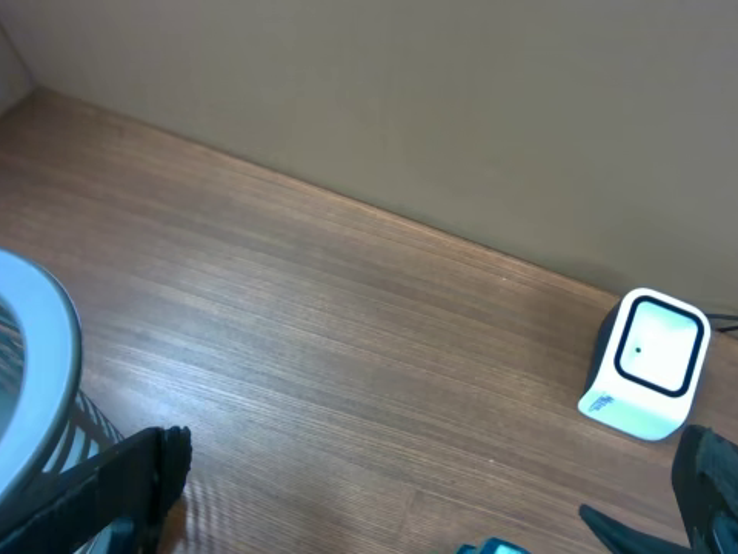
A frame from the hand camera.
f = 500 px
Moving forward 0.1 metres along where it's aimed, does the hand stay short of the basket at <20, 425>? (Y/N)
N.
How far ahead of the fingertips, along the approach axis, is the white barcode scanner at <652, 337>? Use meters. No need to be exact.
Around 0.33 metres.
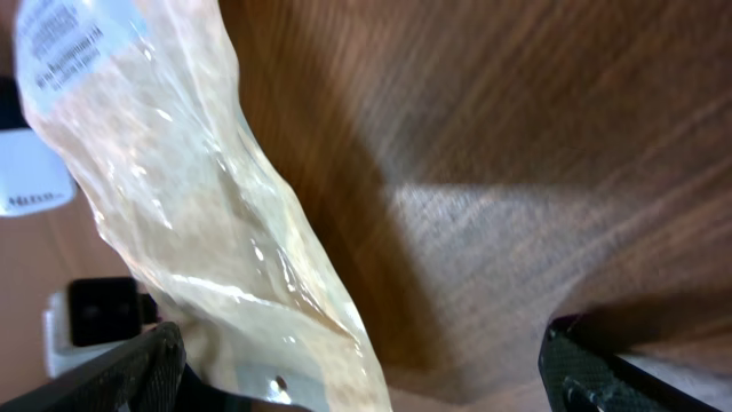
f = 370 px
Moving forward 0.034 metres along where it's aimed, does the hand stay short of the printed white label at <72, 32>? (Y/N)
Y.
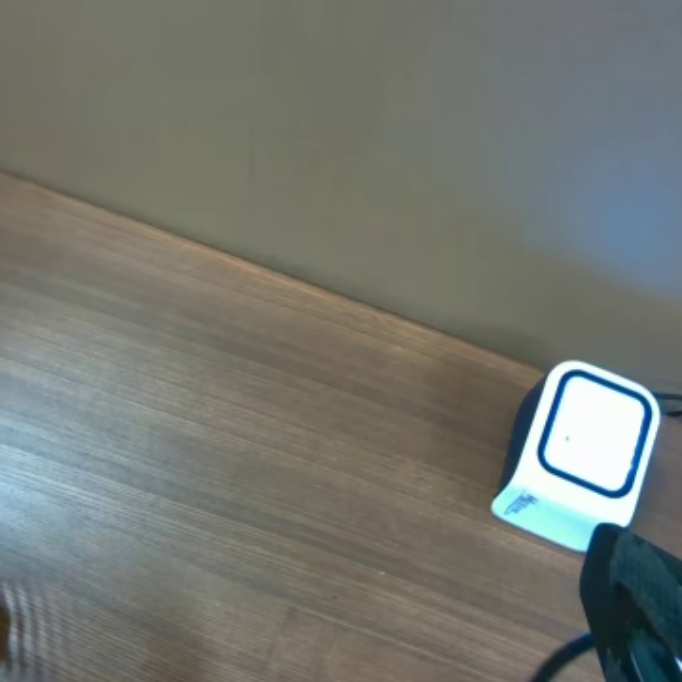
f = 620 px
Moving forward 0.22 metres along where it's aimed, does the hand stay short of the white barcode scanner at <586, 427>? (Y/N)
Y.
